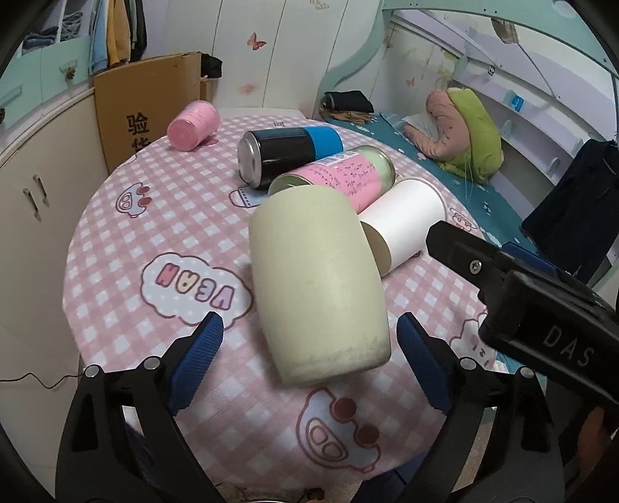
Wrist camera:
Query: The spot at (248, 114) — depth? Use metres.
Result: 1.277 metres
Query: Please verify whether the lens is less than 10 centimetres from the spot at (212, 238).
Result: no
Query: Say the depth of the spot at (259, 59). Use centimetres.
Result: 113.7 centimetres
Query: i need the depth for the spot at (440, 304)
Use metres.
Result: 0.196 metres
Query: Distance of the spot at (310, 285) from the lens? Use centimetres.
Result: 10.9 centimetres
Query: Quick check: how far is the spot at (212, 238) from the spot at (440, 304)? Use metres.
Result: 0.218 metres
